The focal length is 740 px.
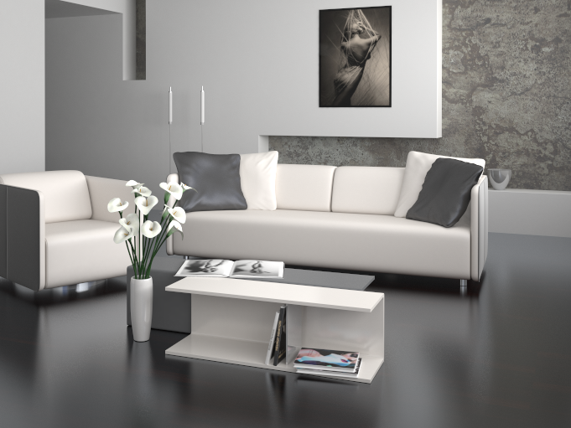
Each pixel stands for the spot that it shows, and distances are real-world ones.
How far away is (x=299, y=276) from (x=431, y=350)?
0.71m

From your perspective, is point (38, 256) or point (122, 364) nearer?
point (122, 364)

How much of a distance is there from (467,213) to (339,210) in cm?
95

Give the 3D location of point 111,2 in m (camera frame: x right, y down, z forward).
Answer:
(-1.96, -2.38, 8.01)

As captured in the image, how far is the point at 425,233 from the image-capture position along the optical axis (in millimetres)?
4937

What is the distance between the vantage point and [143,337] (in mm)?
3721

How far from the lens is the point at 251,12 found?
7678 mm

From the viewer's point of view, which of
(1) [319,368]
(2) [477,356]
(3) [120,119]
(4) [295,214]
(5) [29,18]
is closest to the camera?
(1) [319,368]

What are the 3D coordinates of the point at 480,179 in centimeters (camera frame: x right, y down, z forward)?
(135, -25, 528)

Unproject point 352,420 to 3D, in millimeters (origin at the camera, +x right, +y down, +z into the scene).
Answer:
(243, 754, 2885)

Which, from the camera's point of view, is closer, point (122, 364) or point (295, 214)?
point (122, 364)

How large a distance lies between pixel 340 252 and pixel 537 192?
273 cm

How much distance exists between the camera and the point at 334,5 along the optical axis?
24.1 feet

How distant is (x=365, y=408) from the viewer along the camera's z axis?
9.84ft

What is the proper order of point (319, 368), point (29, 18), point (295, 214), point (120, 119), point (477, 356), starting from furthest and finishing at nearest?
1. point (120, 119)
2. point (29, 18)
3. point (295, 214)
4. point (477, 356)
5. point (319, 368)

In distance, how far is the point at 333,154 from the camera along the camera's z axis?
7.86 meters

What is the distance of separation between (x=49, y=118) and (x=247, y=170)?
158 inches

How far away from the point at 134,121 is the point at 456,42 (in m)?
3.65

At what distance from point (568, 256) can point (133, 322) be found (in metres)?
3.76

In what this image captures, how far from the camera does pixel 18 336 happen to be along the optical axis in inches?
148

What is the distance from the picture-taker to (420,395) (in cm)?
314

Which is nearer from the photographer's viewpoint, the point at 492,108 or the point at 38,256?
the point at 38,256

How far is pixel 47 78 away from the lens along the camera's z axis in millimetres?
8726
